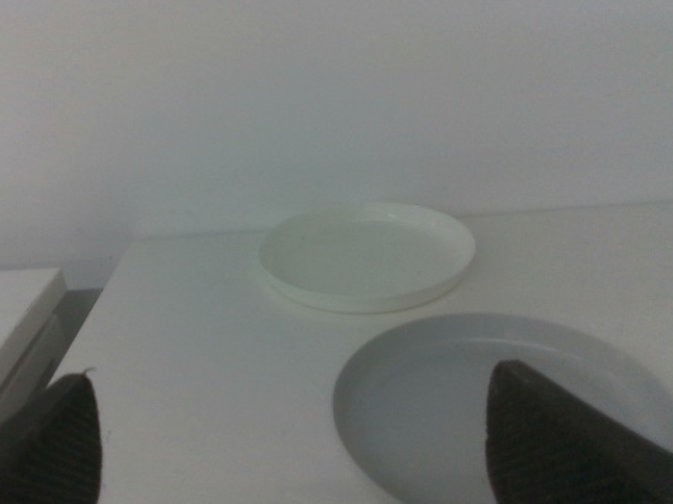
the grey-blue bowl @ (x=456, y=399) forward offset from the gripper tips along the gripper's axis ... 239 millimeters
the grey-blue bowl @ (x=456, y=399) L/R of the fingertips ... right
